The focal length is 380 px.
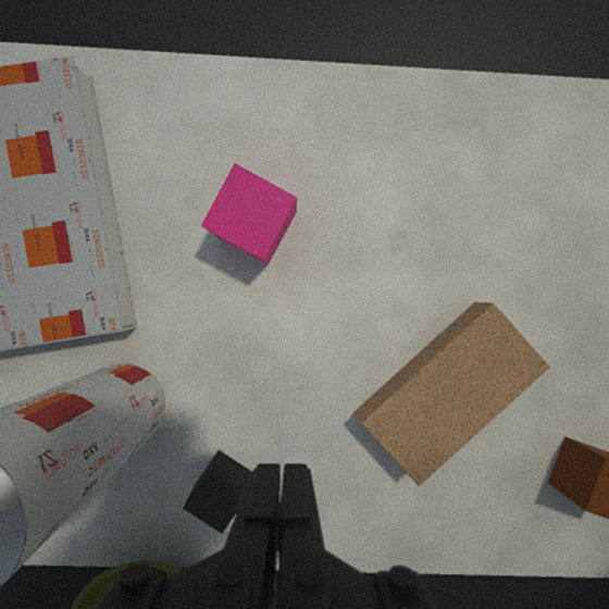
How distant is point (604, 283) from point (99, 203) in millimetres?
325

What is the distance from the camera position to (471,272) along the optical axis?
0.25 meters

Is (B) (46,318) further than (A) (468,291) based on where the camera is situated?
No

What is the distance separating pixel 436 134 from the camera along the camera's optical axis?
0.805 ft

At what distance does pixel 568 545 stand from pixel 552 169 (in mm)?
254

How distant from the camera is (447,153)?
24.6 centimetres

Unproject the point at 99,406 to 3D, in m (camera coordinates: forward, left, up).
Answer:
(0.175, 0.095, -0.047)

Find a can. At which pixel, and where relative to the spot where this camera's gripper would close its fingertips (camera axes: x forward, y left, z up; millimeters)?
(67, 451), offset (39, 83, -2)

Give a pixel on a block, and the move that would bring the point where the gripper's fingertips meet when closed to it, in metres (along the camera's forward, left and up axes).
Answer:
(219, 492), offset (0.117, 0.044, -0.057)

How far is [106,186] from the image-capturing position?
0.24m

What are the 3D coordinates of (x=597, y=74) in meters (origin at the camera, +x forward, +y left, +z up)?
(0.247, -0.193, 0.151)

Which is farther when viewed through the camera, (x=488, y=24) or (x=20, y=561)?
(x=488, y=24)

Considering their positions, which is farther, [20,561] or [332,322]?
[332,322]

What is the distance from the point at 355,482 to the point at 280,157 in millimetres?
220

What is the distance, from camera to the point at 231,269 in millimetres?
244

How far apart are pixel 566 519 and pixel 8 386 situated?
0.38 metres

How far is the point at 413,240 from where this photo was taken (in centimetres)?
24.7

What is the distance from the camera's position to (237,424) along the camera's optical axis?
0.812ft

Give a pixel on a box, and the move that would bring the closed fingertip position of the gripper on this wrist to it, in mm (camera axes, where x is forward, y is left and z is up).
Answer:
(451,390), offset (122, -94, 1)

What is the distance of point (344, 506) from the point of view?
0.25 metres
